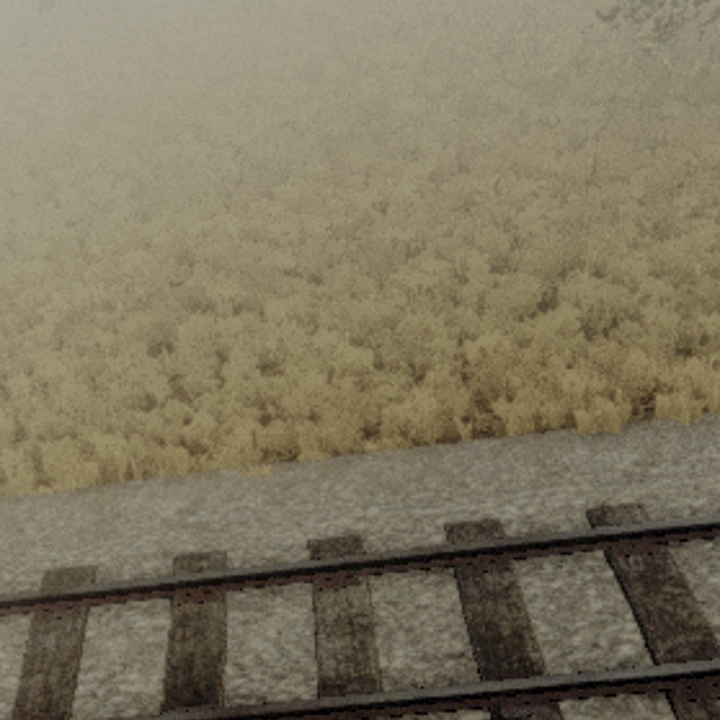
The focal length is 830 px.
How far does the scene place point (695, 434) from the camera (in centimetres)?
949

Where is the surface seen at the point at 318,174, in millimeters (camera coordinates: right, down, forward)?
(-910, -3609, 17182)

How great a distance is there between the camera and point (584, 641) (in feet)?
23.4

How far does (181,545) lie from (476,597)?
3062mm

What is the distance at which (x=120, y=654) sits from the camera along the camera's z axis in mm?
7245

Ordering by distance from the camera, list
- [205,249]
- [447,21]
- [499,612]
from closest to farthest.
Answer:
[499,612]
[205,249]
[447,21]

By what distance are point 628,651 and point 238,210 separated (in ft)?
37.8

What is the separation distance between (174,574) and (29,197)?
12194 mm

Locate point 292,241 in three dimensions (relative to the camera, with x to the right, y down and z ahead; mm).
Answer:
(-1248, -2015, 14959)

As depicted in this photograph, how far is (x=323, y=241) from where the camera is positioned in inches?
585

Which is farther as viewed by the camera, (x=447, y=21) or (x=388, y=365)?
(x=447, y=21)

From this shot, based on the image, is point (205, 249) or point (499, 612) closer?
point (499, 612)

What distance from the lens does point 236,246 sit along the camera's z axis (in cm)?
1443

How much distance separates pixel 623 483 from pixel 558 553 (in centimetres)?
135

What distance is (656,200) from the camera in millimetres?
14978

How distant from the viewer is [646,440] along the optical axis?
9472mm

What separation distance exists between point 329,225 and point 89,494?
7.26 m

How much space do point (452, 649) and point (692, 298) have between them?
22.8 ft

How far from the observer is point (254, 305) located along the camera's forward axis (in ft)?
44.2

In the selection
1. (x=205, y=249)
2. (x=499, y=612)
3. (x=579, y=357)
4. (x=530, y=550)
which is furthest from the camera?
(x=205, y=249)

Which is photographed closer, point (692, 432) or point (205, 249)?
point (692, 432)

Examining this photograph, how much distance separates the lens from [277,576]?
306 inches

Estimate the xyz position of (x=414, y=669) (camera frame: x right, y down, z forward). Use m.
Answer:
(0.46, 2.70, 6.96)
